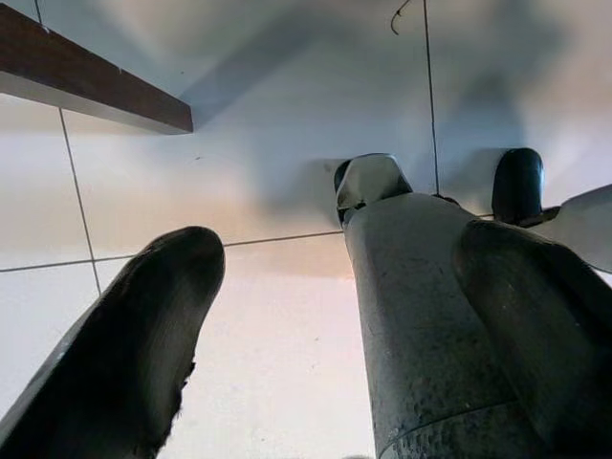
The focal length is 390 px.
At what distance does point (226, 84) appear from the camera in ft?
1.860

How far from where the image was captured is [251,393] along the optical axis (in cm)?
64.1

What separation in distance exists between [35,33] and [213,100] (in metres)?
0.341

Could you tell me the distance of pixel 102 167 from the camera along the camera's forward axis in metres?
0.583

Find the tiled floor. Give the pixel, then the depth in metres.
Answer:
[267, 104], 0.570 metres

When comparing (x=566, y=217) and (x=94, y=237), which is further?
(x=94, y=237)

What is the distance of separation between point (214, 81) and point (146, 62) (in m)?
0.103

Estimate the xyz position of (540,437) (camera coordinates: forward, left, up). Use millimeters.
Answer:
(73, -44, -40)

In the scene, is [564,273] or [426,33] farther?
[426,33]

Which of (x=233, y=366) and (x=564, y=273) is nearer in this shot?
(x=564, y=273)

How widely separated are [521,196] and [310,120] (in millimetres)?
330

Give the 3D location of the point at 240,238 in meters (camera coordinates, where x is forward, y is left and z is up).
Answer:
(0.593, 0.107, -0.016)

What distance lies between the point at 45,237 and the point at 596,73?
2.855 feet

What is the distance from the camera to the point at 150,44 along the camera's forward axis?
56.1cm

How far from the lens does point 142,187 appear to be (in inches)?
23.01

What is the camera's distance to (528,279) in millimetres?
75

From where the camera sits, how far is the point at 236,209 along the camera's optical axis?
0.587 meters

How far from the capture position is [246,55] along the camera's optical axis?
1.846ft
